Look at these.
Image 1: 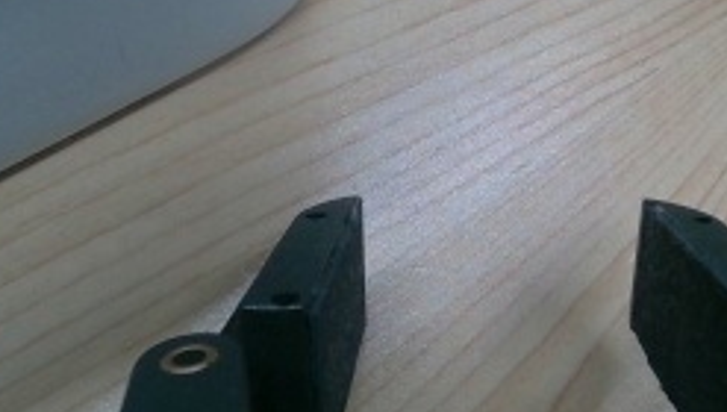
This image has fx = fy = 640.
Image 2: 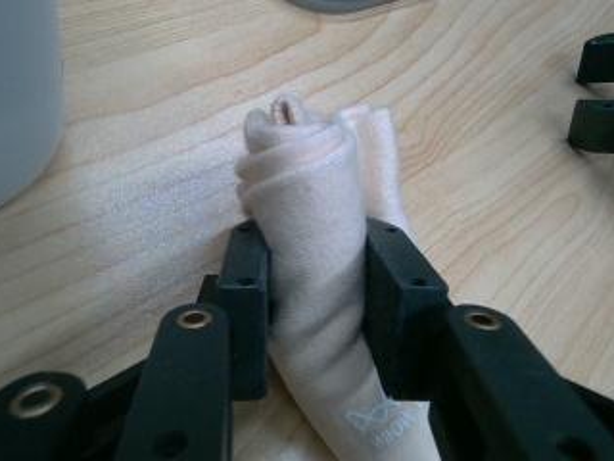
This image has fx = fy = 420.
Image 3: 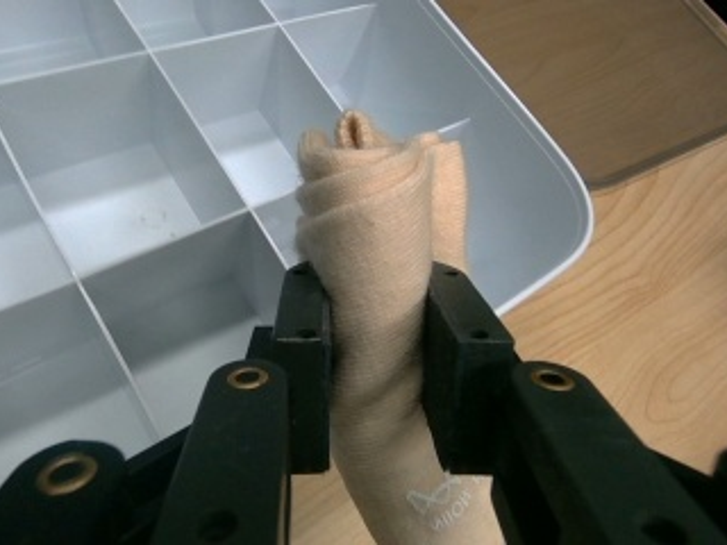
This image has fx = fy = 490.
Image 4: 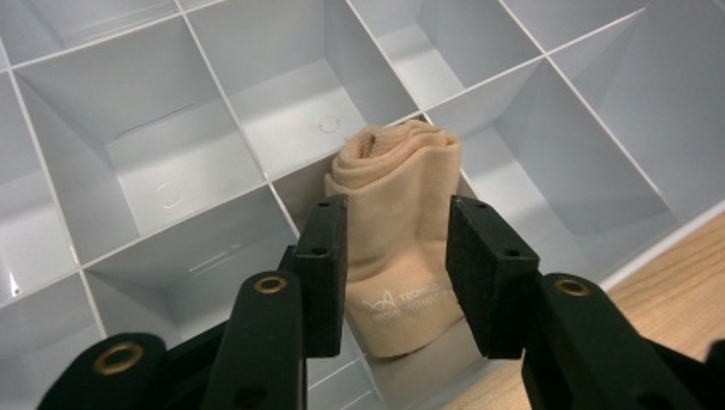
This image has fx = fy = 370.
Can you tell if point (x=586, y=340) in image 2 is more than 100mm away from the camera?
yep
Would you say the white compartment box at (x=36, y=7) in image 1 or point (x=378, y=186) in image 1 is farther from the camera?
point (x=378, y=186) in image 1
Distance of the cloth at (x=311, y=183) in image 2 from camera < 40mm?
nope
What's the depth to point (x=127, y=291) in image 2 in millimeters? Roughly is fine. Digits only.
101
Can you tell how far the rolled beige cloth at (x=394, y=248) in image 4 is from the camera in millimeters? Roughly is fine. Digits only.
138
